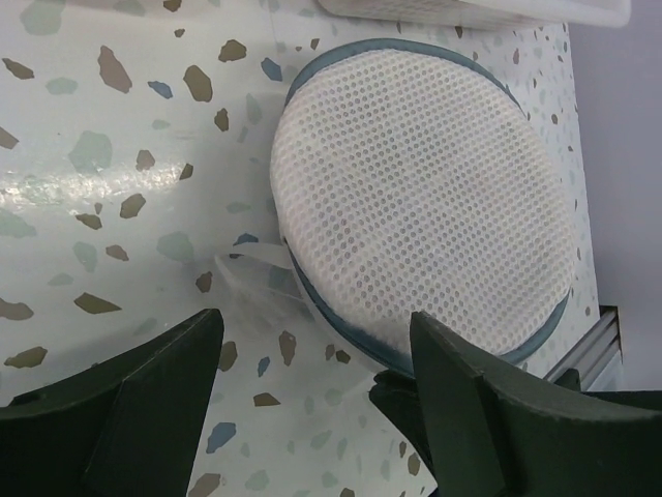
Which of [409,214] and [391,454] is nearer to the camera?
[409,214]

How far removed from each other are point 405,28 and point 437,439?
1.038 ft

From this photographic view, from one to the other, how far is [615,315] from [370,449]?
55.9 cm

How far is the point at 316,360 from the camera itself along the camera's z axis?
25.6cm

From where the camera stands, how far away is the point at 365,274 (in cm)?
16.6

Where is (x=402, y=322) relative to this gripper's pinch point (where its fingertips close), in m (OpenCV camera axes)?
(0.035, 0.005, 0.017)

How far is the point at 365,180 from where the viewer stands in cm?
17.7

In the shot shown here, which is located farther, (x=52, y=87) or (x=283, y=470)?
(x=283, y=470)

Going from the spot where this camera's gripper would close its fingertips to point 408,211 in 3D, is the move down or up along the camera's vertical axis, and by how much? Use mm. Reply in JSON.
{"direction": "up", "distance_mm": 42}

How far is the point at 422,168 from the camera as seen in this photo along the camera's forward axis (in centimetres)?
18.8

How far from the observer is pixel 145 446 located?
0.087 meters

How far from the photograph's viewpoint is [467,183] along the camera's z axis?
0.196 metres

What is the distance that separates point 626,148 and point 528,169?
49.9cm

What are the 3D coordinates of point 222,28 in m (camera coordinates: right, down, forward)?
(-0.063, -0.123, 0.220)

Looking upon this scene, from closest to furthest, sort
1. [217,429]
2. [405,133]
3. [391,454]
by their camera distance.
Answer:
[405,133] → [217,429] → [391,454]

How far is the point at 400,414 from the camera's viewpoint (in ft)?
0.534

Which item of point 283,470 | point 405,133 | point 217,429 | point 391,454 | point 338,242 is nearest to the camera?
point 338,242

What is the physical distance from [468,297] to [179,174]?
15.2 cm

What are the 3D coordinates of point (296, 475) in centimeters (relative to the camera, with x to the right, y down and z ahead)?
(-2.5, 13.6, 24.4)

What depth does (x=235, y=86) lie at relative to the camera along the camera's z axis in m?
0.224

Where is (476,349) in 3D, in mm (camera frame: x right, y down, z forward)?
(35, 25, 103)

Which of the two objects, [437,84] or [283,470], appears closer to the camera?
[437,84]

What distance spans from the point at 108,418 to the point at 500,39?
48.7 cm

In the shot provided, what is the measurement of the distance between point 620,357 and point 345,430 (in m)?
0.591

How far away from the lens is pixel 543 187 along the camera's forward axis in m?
0.209

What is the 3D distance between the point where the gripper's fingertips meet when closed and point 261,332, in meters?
0.093

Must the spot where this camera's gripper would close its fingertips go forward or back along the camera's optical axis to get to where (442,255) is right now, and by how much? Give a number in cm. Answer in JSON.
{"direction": "forward", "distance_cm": 3.2}
